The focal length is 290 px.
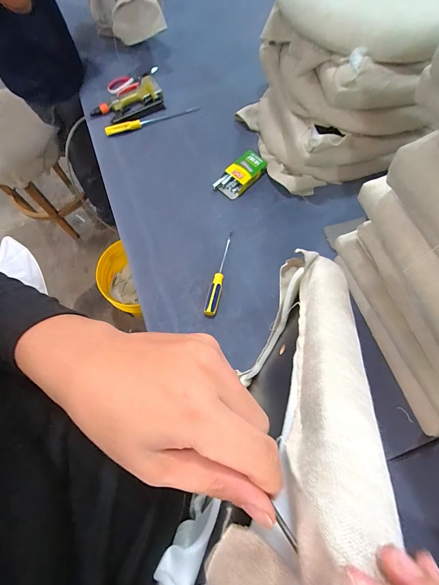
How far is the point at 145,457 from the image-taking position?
0.148m

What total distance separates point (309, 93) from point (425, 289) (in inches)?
22.07

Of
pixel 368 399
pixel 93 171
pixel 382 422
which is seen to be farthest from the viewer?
pixel 93 171

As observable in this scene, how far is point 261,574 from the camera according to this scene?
14.8 centimetres

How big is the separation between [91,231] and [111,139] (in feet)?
3.029

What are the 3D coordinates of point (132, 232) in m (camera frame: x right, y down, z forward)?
(-0.252, -0.174, 0.826)

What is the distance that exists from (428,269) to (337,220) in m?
0.394

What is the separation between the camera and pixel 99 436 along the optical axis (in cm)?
16.3

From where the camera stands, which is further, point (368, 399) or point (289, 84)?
point (289, 84)

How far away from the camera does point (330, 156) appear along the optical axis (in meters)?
0.722

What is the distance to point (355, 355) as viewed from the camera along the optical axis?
286 millimetres

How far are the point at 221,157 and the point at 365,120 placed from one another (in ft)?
1.288

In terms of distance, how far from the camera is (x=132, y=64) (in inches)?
41.08

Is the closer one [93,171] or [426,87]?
[426,87]

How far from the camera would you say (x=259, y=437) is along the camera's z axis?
0.474ft

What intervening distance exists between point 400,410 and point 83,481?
0.674 meters

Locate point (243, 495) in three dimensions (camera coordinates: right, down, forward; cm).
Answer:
(1.2, 10.4, 14.8)

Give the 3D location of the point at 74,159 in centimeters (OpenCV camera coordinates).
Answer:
(-67.0, -61.6, 133.1)

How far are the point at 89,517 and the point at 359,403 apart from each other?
0.249m

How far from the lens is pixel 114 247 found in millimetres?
1260

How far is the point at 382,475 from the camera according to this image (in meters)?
0.187

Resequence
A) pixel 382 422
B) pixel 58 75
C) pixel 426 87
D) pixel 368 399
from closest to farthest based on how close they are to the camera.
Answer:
pixel 368 399 < pixel 426 87 < pixel 382 422 < pixel 58 75

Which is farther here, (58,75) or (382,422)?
(58,75)
